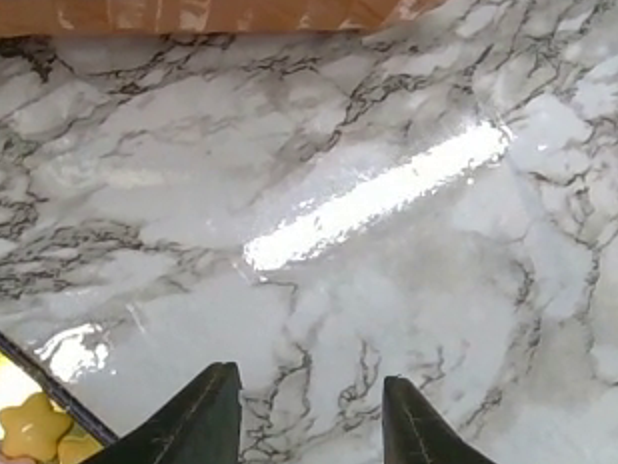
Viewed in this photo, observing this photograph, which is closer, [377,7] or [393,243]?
[377,7]

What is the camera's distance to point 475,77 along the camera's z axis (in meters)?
0.345

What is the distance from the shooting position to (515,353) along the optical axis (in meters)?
0.321

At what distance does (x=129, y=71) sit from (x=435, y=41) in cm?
13.0

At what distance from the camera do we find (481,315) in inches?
12.65

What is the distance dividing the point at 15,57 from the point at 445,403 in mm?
212

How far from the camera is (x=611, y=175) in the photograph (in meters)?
0.351

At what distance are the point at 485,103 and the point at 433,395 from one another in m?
0.129

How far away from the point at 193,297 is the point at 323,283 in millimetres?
51

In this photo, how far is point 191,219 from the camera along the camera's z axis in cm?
30.3

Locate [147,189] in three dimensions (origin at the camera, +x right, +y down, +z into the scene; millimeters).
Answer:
(-61, -16, 301)

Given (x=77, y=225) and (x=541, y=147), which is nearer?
(x=77, y=225)

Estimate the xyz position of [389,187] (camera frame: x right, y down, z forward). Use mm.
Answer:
(33, -18, 325)

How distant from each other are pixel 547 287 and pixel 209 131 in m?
0.155

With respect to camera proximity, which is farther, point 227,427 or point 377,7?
point 377,7

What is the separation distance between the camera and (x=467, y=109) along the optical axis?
1.118 feet

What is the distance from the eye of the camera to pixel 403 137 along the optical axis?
331 millimetres

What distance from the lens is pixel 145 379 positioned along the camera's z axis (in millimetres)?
286

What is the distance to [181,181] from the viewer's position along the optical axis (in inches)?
12.01

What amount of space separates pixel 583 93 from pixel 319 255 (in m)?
0.148

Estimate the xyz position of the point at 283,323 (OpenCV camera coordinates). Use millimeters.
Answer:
(-10, 35, 302)

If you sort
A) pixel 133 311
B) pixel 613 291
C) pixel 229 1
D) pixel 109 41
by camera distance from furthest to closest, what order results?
pixel 613 291 → pixel 109 41 → pixel 133 311 → pixel 229 1

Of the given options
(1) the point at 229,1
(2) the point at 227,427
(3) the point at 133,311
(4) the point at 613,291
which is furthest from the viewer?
(4) the point at 613,291
